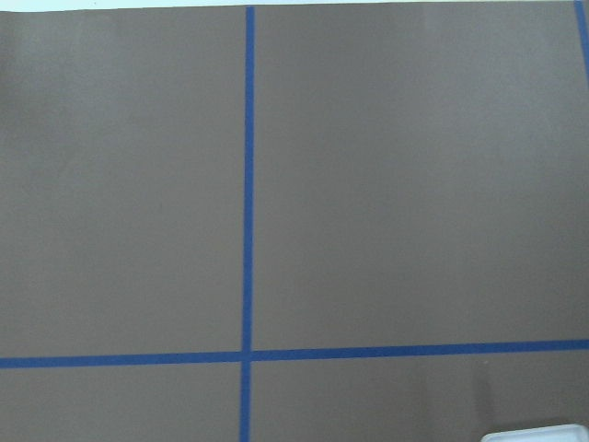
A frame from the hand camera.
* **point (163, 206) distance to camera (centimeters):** 46.0
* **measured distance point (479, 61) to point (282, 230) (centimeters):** 30.8
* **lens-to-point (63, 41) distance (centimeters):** 49.4
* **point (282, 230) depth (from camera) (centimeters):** 45.9
